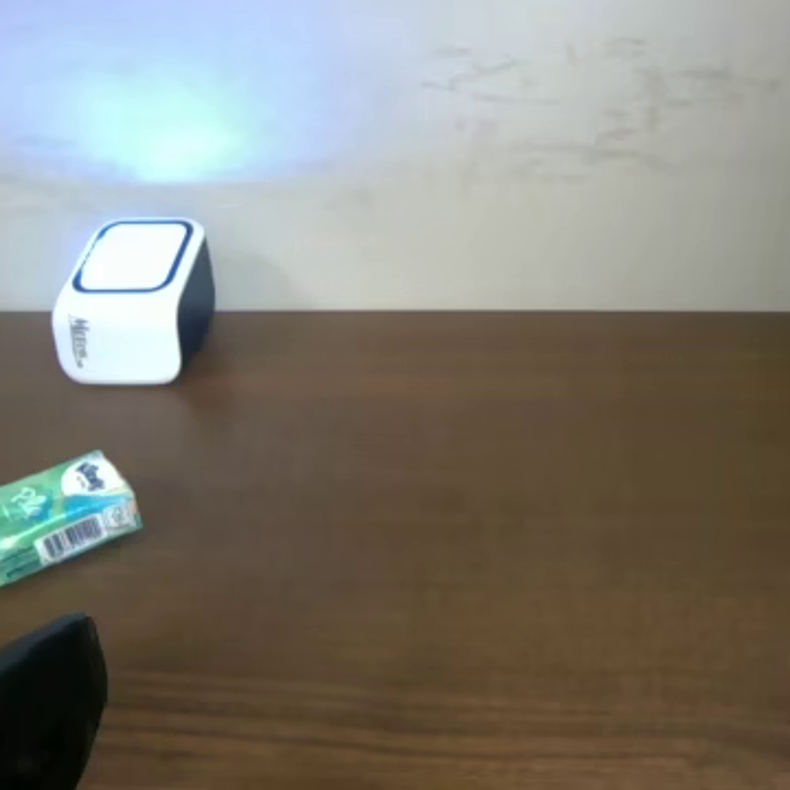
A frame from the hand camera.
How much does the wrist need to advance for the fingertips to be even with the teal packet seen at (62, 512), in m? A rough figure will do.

0.22

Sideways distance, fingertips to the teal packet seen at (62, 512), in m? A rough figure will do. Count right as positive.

-0.19

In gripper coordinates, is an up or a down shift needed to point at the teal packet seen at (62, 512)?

down

